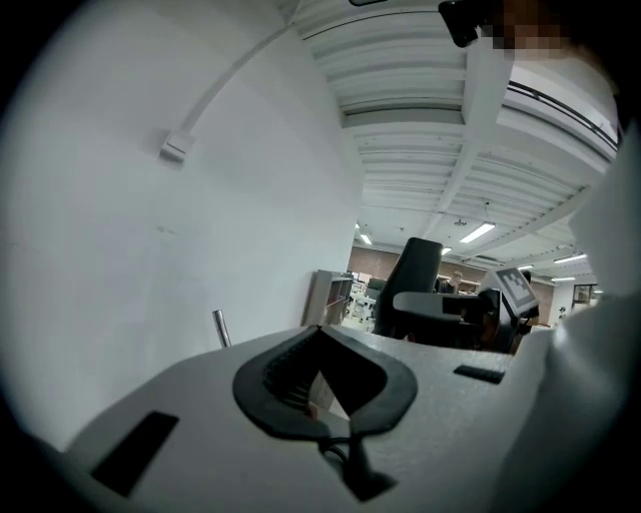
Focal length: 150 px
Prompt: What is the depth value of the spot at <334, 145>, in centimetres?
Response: roughly 116.3 cm

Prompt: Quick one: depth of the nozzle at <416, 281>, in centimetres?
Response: roughly 18.5 cm

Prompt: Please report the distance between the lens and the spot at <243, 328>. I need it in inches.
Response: roughly 27.3 in

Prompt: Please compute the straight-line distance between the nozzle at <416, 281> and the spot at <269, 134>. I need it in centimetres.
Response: roughly 84.7 cm

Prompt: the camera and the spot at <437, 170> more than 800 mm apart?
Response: yep

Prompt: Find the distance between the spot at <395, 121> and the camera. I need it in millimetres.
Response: roughly 992 mm

